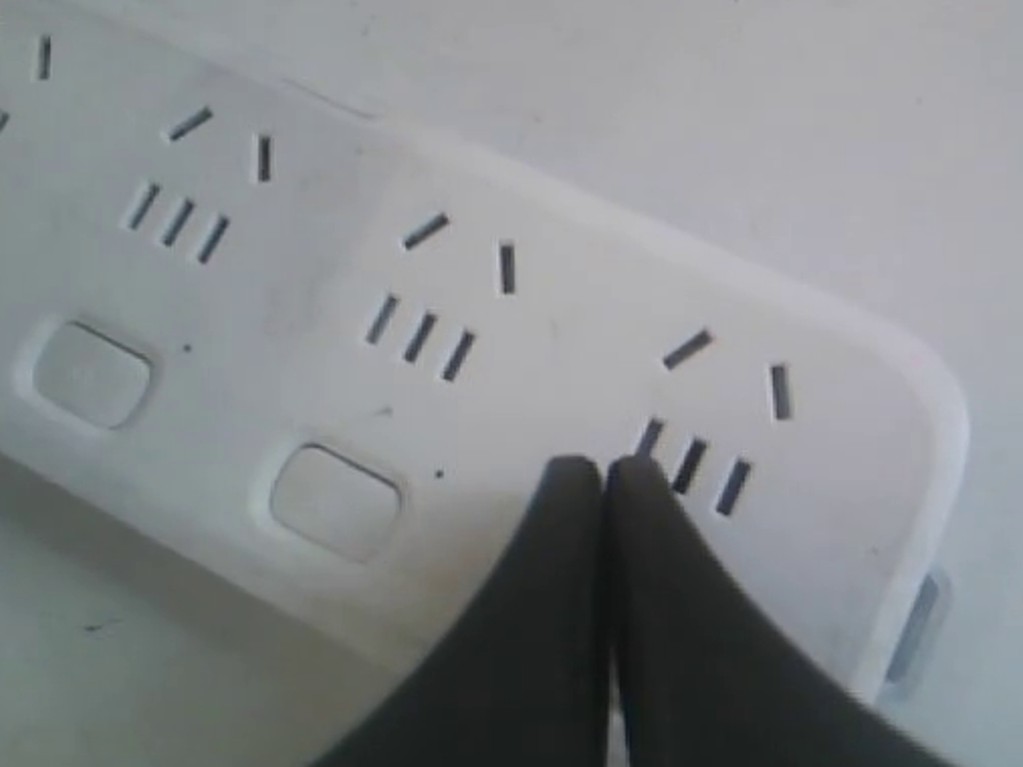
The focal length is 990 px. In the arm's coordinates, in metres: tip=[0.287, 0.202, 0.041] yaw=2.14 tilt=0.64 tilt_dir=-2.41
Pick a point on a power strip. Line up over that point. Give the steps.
Power strip: at (301, 332)
Spot straight below the gripper: (602, 588)
Offset right in the picture ~ -0.040 m
Offset up in the picture ~ 0.034 m
Picture right, in the arm's axes = (cos(yaw), sin(yaw)) = (cos(2.14), sin(2.14)) = (-0.539, 0.842)
Picture up, in the arm's axes = (-sin(yaw), cos(yaw)) = (-0.842, -0.539)
Move = offset right * picture right + offset up * picture up = -0.040 * (-0.539, 0.842) + 0.034 * (-0.842, -0.539) = (-0.007, -0.052) m
Target = tip + move = (0.287, 0.202) + (-0.007, -0.052) = (0.280, 0.150) m
Length of the move = sqrt((-0.007)**2 + (-0.052)**2) = 0.052 m
Lined up before the move (within 0.02 m)? 0.052 >= 0.02, so no
